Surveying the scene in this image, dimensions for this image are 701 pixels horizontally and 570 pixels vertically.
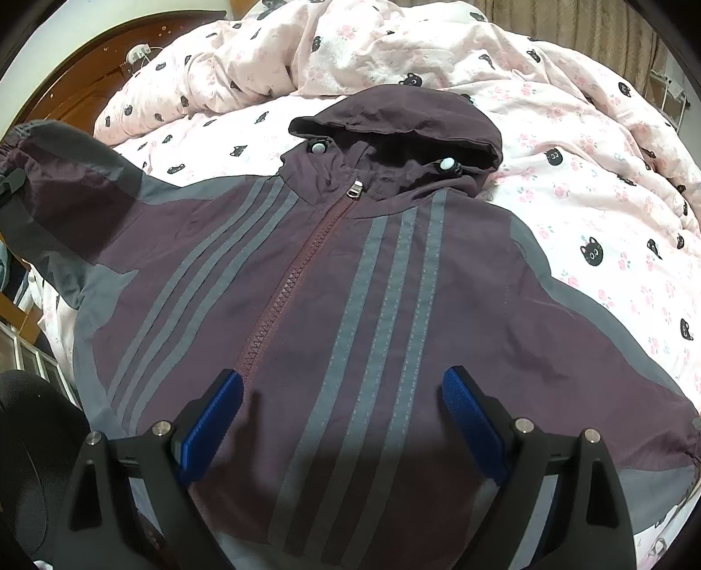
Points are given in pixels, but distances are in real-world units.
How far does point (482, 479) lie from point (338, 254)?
0.152 meters

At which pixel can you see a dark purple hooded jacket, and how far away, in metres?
[342,298], 0.153 metres

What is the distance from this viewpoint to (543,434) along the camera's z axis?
0.061 m

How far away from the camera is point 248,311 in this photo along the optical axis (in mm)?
153

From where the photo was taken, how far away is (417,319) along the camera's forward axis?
0.470 ft

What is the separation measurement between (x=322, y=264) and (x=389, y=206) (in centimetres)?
6.5

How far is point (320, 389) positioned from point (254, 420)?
0.037 m

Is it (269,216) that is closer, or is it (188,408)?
(188,408)

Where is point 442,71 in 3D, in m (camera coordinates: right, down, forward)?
(0.131, -0.300, 0.278)

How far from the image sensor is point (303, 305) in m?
0.153

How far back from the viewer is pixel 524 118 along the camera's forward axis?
0.251 metres

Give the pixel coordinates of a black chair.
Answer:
[28, 449]

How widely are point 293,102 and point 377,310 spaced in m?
0.405

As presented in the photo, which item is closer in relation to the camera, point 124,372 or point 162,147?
point 124,372

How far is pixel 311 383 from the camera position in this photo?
0.422ft

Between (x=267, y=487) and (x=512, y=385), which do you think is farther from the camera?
(x=512, y=385)

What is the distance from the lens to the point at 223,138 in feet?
1.229

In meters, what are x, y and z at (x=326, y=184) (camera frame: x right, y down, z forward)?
(-0.019, -0.081, 0.209)

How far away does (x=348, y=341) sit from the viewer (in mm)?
140
